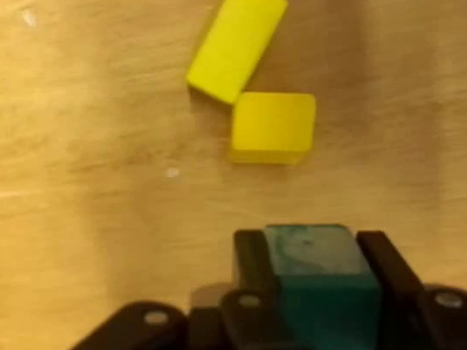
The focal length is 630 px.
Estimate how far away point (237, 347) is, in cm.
10.6
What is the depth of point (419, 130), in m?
0.245
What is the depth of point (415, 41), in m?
0.232
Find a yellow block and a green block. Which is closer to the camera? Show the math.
Yellow block: pixel (248, 18), depth ≈ 19.9 cm
Green block: pixel (328, 282), depth ≈ 14.3 cm
Compare the depths: 14.3 < 19.9
Closer to the camera: green block
